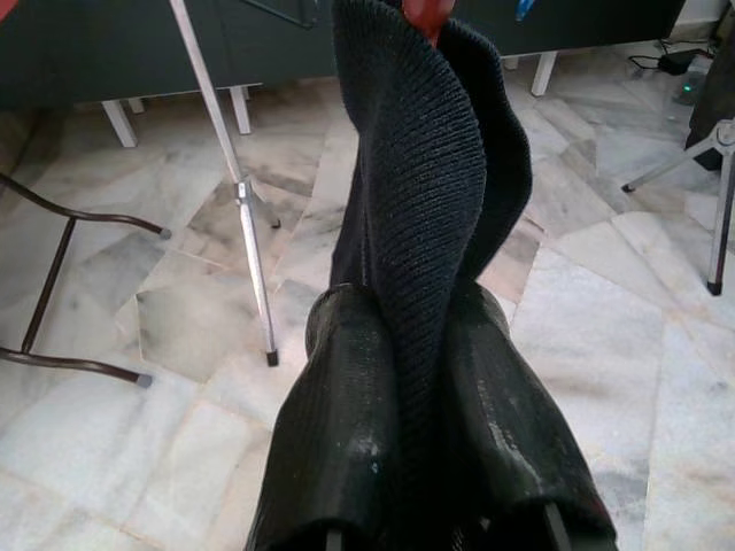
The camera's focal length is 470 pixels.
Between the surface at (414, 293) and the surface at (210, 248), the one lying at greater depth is the surface at (210, 248).
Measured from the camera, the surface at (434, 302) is 68 mm away.
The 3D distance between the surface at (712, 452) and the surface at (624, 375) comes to 194 mm.
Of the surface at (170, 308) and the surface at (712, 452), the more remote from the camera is the surface at (170, 308).
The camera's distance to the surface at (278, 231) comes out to 1241 mm.
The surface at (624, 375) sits 974 mm from the camera.
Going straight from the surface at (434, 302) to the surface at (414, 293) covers 3 mm.
